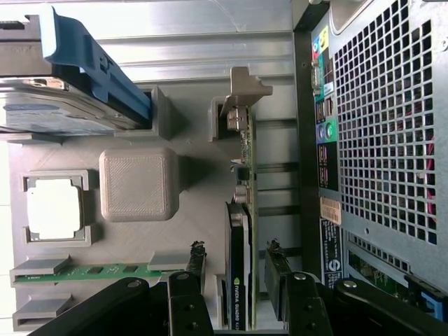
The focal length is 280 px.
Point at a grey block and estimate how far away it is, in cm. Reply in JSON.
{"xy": [138, 183], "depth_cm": 10.5}
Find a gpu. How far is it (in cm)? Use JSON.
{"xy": [240, 280], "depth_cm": 17.3}
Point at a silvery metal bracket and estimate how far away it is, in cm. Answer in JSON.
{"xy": [246, 87], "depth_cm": 12.4}
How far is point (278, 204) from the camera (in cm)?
25.4
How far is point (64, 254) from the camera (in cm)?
24.3
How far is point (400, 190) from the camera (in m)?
0.13
